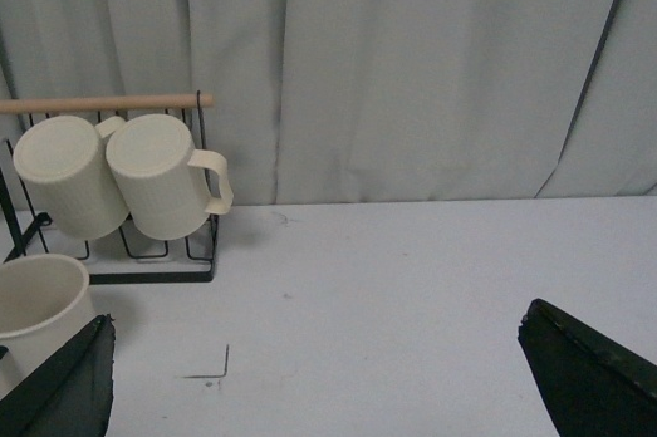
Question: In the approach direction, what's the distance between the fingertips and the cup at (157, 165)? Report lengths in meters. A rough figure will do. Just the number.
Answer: 0.30

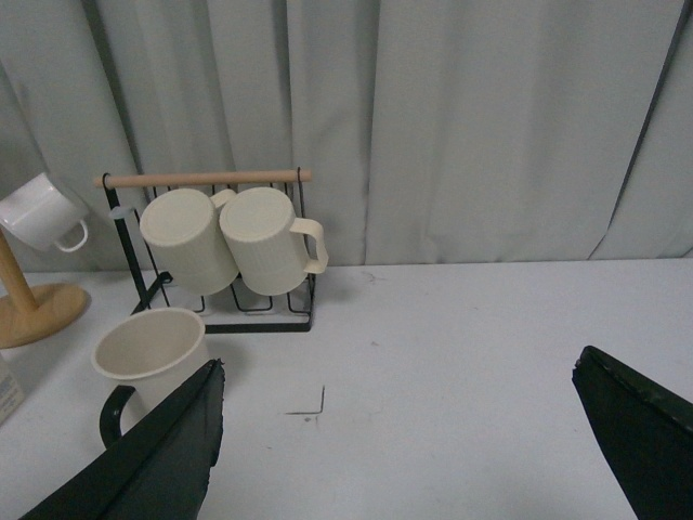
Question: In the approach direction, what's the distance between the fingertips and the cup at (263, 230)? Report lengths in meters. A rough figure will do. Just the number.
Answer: 0.30

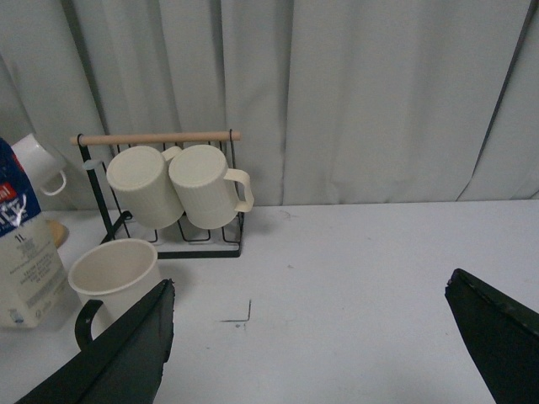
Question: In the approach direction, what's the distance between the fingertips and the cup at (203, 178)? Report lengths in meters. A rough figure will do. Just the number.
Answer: 0.30

